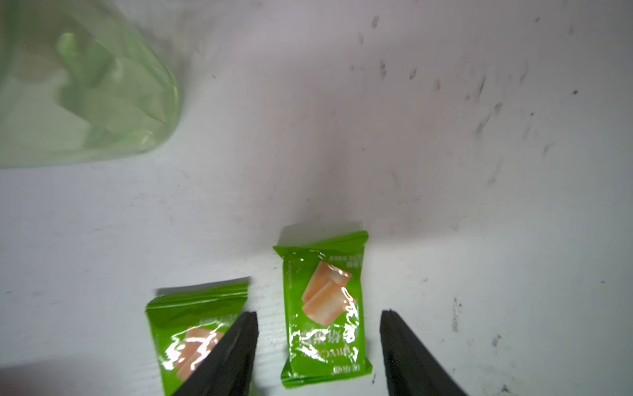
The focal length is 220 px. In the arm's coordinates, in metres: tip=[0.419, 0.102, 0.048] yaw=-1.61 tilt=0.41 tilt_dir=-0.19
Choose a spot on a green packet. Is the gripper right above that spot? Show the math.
Green packet: pixel (323, 294)
Where the gripper would land: (314, 294)
Gap right in the picture ≈ 0.005 m
Gap up in the picture ≈ -0.001 m
Picture right, in the arm's axes = (cos(yaw), sin(yaw)) = (cos(-1.61), sin(-1.61)) = (-0.039, -0.999)
Picture up, in the arm's axes = (-sin(yaw), cos(yaw)) = (0.999, -0.039)
Move = gap right × picture right + gap up × picture up = 0.005 × (-0.039, -0.999) + (-0.001) × (0.999, -0.039) = (-0.001, -0.005) m
Target = tip + move = (0.419, 0.102) + (-0.001, -0.005) = (0.418, 0.097) m
Length of the move = √((-0.001)² + (-0.005)²) = 0.005 m
Lined up (within 0.02 m)? 0.005 < 0.02, so yes
